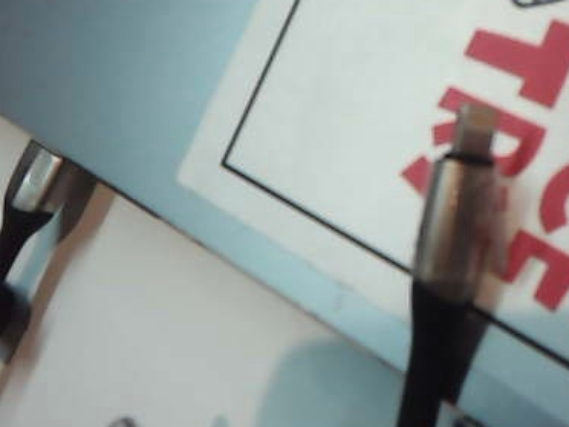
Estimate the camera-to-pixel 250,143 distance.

Approximately 123 mm.

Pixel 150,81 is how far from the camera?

It's roughly 139 mm from the lens.

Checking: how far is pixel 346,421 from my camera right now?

That's 129 mm.

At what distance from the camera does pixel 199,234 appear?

127 mm.

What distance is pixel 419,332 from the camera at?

Somewhere near 95 mm.

